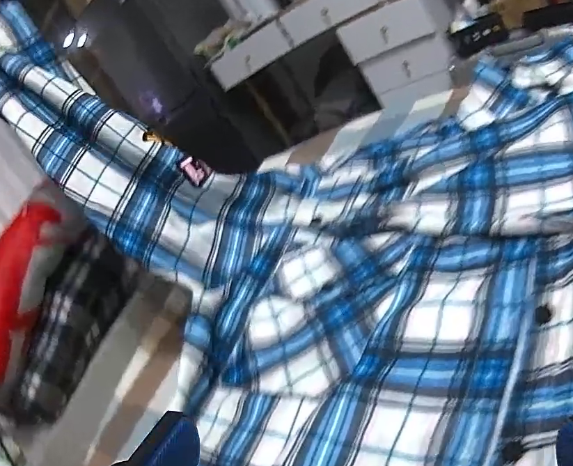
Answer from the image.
Please tell me the depth of the shirt near column 436, row 331 as seen from the camera. (Unit: centimeters) Number only. Answer: 22.7
What depth does the camera see pixel column 539, row 326 at? (Unit: centimeters) Number only. Answer: 18.5
depth of pixel column 19, row 397
(Unit: centimeters) Number only. Answer: 36.1
Give me the depth of pixel column 473, row 301. (Unit: centimeters) Number only. Answer: 22.8
